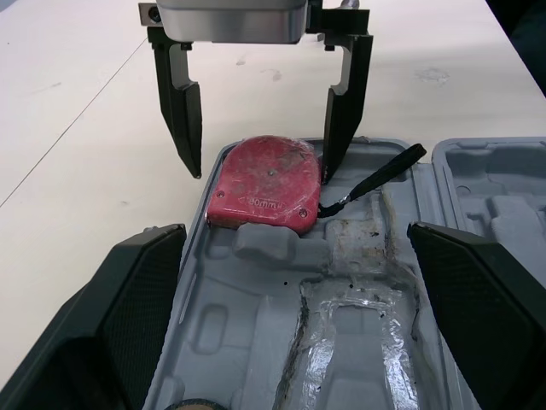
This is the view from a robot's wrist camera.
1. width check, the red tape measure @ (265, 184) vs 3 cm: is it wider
yep
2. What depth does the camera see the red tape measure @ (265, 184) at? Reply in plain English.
The camera sees the red tape measure @ (265, 184) at a depth of 18.8 cm.
